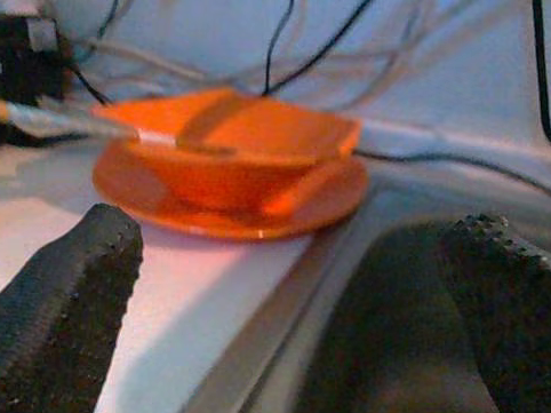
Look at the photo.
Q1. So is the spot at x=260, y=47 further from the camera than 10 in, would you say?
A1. yes

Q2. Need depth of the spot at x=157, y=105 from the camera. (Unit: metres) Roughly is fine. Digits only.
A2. 0.39

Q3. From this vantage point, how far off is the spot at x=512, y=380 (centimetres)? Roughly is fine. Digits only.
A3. 8

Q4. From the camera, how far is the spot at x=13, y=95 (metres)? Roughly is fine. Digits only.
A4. 0.51

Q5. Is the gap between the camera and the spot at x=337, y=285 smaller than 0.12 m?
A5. no

